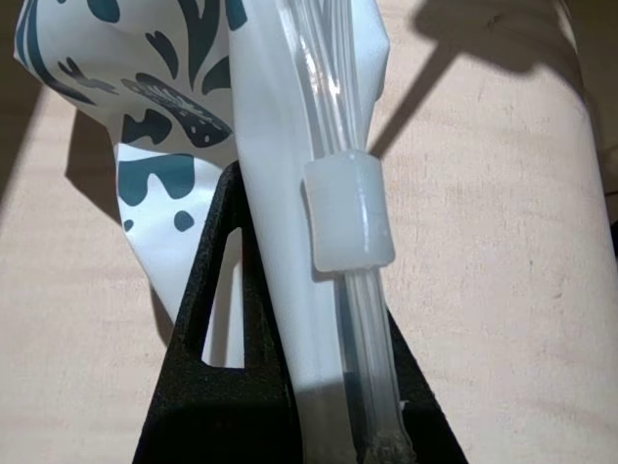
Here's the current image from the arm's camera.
**Question:** Check if the spot at pixel 14,247 is closer to camera than the spot at pixel 429,67.
**Answer:** Yes

**Question:** the depth at the spot at pixel 509,283 (cm)? No need to be exact. Digits only.
**Answer:** 20

**Question:** Determine the distance from the spot at pixel 432,13 to the spot at pixel 14,247. Use cm. No need to be exact. Digits only.
**Answer:** 18

**Question:** What is the true 3D distance from the spot at pixel 484,146 to the spot at pixel 429,67 (cm)? No need to be exact. Digits only.
**Answer:** 4

**Question:** Compute the depth of the spot at pixel 133,295 in camera coordinates. Use cm. No need to be exact. Digits only.
**Answer:** 19

**Question:** I need to know: is the spot at pixel 484,146 over 10 centimeters from the camera?
**Answer:** Yes

**Question:** The spot at pixel 432,13 is how far from the camera (cm)? No need to be exact. Digits only.
**Answer:** 25

